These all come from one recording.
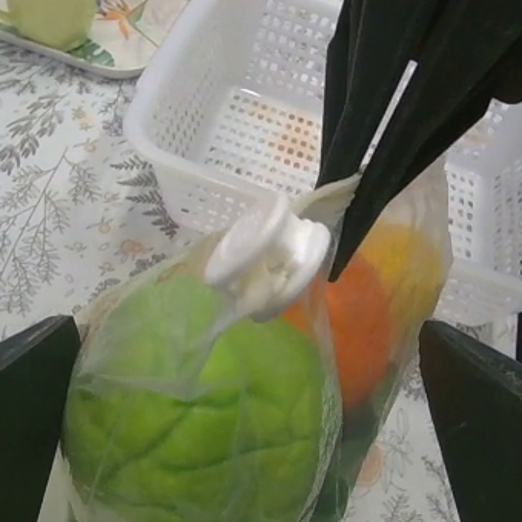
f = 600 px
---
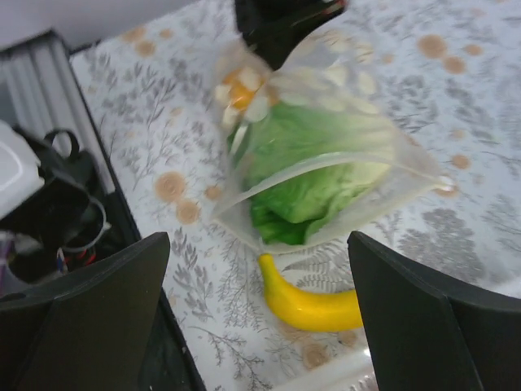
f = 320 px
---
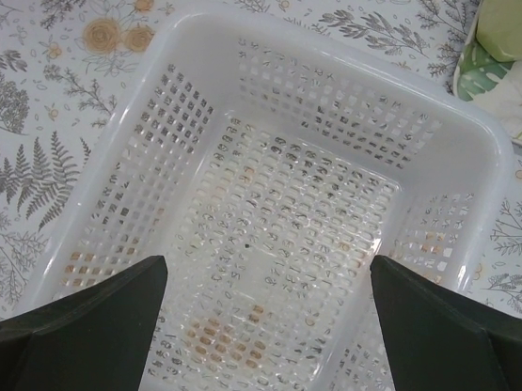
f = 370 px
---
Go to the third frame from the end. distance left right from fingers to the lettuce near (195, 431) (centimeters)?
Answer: left by 0.9 cm
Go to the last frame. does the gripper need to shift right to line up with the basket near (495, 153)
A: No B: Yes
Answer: B: Yes
